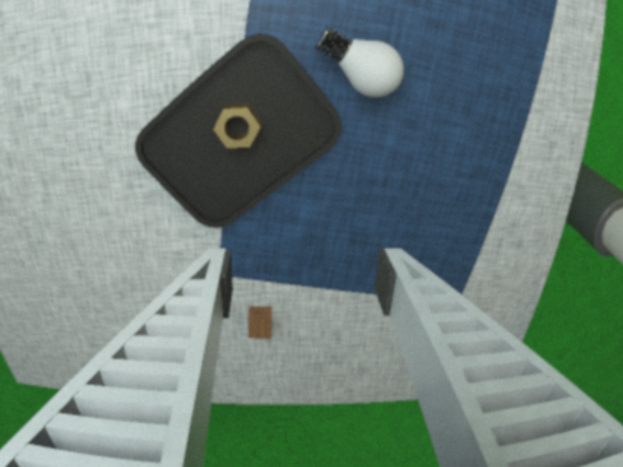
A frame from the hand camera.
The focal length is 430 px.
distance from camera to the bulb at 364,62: 34.8 cm.
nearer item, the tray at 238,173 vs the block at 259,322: The tray.
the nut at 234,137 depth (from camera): 40.7 cm.
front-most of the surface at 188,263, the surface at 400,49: The surface at 400,49.
